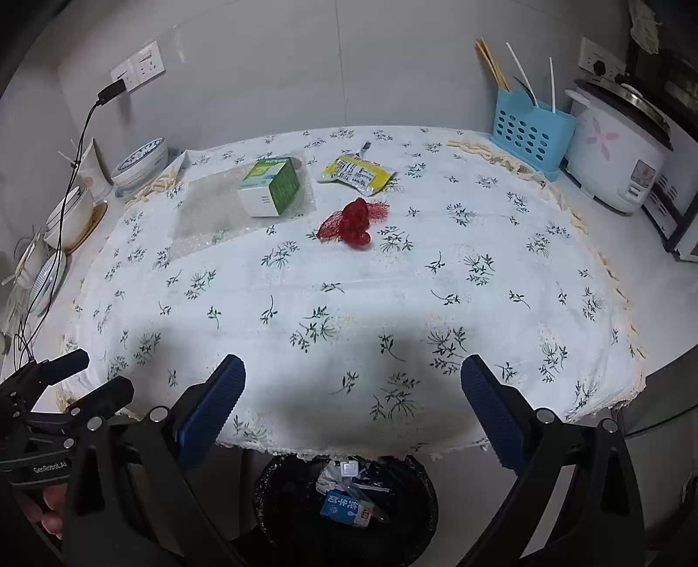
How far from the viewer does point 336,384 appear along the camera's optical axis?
0.207 m

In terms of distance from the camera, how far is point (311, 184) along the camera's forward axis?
37.0 cm

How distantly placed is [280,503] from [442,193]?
558mm

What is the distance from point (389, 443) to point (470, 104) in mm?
591

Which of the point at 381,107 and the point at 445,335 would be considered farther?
the point at 381,107

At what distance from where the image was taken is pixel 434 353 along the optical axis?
21.7 centimetres

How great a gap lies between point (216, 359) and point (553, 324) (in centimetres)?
33.6

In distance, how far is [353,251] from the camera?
0.945 ft

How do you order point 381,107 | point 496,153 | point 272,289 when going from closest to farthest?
1. point 272,289
2. point 496,153
3. point 381,107

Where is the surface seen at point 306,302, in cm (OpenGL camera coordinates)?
(-4.7, -1.7, -25.5)

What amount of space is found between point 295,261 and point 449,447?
23.3 cm

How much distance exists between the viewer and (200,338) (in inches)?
9.31

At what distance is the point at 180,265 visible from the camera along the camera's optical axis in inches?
11.71

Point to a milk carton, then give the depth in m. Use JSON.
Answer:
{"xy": [347, 511], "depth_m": 0.429}

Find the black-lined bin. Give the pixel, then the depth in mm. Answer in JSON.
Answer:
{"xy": [279, 502], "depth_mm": 331}

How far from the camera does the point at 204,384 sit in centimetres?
8.3

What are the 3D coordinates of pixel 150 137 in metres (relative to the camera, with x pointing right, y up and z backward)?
(-0.516, 0.371, -0.452)

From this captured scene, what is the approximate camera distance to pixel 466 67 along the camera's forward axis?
1.184 feet

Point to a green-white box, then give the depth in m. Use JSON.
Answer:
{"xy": [269, 188], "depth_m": 0.286}

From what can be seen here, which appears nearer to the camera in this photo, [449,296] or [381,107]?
[449,296]
